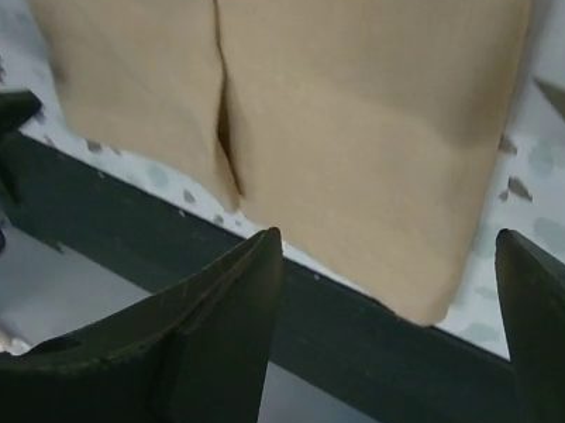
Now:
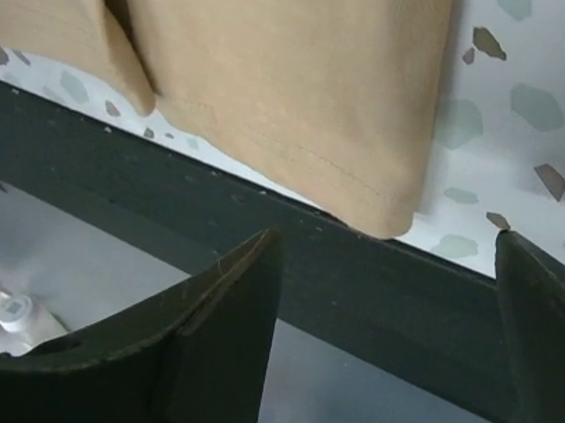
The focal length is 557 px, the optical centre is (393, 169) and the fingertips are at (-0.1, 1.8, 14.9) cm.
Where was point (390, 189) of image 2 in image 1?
[432, 282]
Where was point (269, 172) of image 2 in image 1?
[330, 264]
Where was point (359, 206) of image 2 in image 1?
[404, 296]
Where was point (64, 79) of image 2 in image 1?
[150, 170]
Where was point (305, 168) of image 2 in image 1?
[361, 263]
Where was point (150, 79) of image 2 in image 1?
[237, 183]
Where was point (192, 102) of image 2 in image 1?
[271, 204]
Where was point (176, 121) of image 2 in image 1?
[253, 217]
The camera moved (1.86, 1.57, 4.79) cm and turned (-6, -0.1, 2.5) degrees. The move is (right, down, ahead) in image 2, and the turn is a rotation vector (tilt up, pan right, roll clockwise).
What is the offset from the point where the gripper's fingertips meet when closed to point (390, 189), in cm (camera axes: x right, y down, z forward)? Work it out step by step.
In image 1: (432, 282)
Lens distortion: small
Without the rotation = (432, 282) rotated by (6, 0.1, -2.5) degrees = (436, 221)
Shift in x = 436 − 390 = 46 px
Pixels from centre = 436 − 393 = 43 px
Depth = (focal length × move right − pixels from centre × move ahead) ÷ shift = (557 × 1.86 − 43 × 4.79) ÷ 46 = (1036.02 − 205.97) ÷ 46 = 830.05 ÷ 46 = 18.0 cm
Right of the camera = (x − centre x) × depth ÷ focal length = (390 − 393) × 18.0 ÷ 557 = -0.1 cm
Down from the camera = (y − centre y) × depth ÷ focal length = (189 − 169) × 18.0 ÷ 557 = 0.6 cm
From the fingertips = (right, down, depth) − fingertips = (-0.1, 0.6, 18.0) − (-0.1, 1.8, 14.9) = (0.0, -1.2, 3.1) cm
If I closed now, would that point be between the fingertips? no
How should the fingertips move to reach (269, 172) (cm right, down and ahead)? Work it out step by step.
In image 1: (330, 264)
Lens distortion: small
Without the rotation = (330, 264) rotated by (6, 0.1, -2.5) degrees = (335, 207)
Shift in x = 335 − 269 = 66 px
Pixels from centre = 335 − 393 = -58 px
Depth = (focal length × move right − pixels from centre × move ahead) ÷ shift = (557 × 1.86 − (-58) × 4.79) ÷ 66 = (1036.02 − (-277.82)) ÷ 66 = 1313.84 ÷ 66 = 19.9 cm
Right of the camera = (x − centre x) × depth ÷ focal length = (269 − 393) × 19.9 ÷ 557 = -4.4 cm
Down from the camera = (y − centre y) × depth ÷ focal length = (172 − 169) × 19.9 ÷ 557 = 0.1 cm
From the fingertips = (right, down, depth) − fingertips = (-4.4, 0.1, 19.9) − (-0.1, 1.8, 14.9) = (-4.3, -1.7, 5.0) cm
If I closed now, would that point be between the fingertips? no
